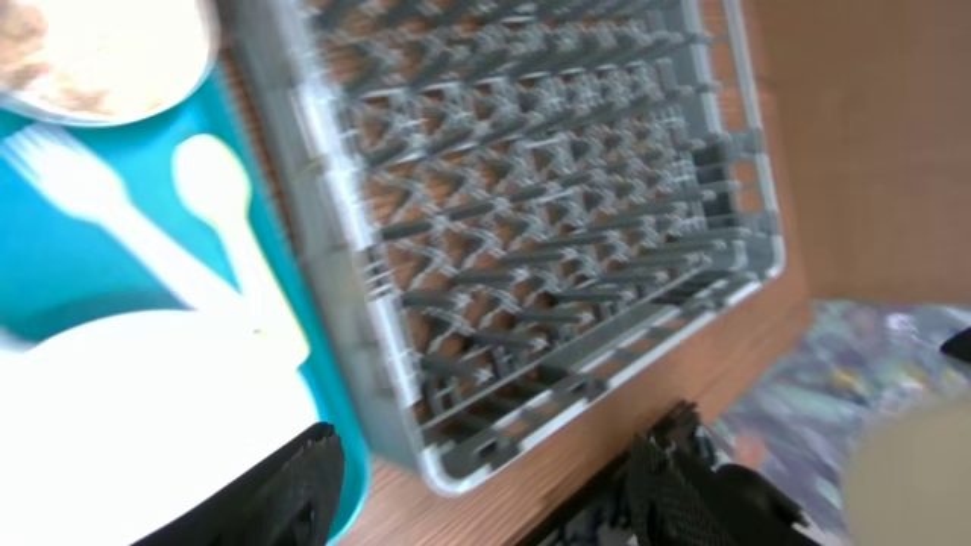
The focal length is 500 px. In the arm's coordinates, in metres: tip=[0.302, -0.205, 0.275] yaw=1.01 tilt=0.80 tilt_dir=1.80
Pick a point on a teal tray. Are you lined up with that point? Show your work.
Teal tray: at (76, 281)
Going straight down, the gripper lands at: (235, 351)
Offset right in the picture: about -0.082 m
Offset up in the picture: about 0.042 m
Picture right, in the arm's axes = (cos(yaw), sin(yaw)) = (cos(1.01), sin(1.01)) = (0.532, 0.847)
Picture up, in the arm's axes = (-sin(yaw), cos(yaw)) = (-0.847, 0.532)
Move = offset right * picture right + offset up * picture up = -0.082 * (0.532, 0.847) + 0.042 * (-0.847, 0.532) = (-0.079, -0.047) m
Target = tip + move = (0.302, -0.205) + (-0.079, -0.047) = (0.223, -0.252) m
Distance to move = sqrt((-0.079)^2 + (-0.047)^2) = 0.092 m
Lined up (within 0.02 m)? 0.092 >= 0.02, so no
